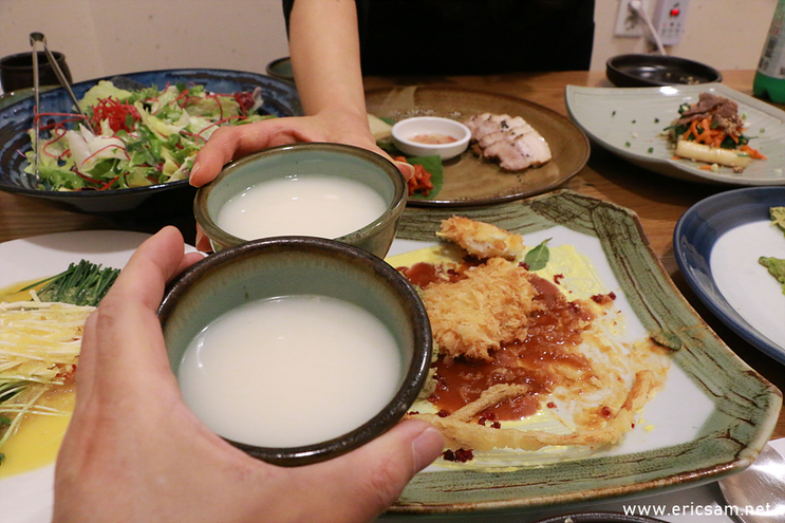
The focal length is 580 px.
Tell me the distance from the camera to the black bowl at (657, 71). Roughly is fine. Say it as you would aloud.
Eighty-six centimetres.

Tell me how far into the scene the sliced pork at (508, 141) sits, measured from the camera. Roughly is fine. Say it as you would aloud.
Sixty-two centimetres.

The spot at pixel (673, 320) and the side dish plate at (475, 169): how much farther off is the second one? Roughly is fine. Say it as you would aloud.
Twenty centimetres.

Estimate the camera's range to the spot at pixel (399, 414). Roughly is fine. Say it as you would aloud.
Twenty-four centimetres.

